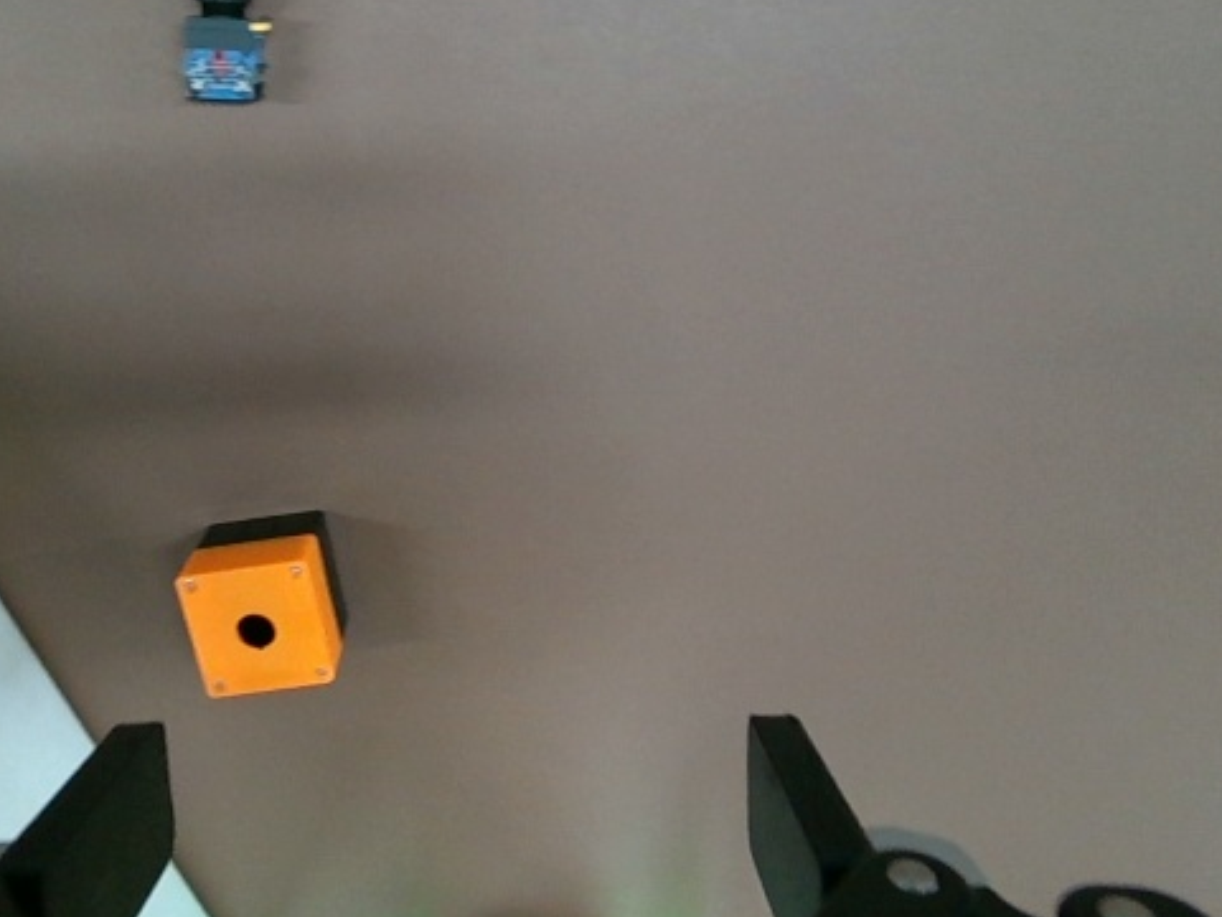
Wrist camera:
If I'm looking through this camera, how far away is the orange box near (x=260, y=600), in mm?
531 mm.
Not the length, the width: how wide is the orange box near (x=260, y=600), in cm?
8.4 cm.
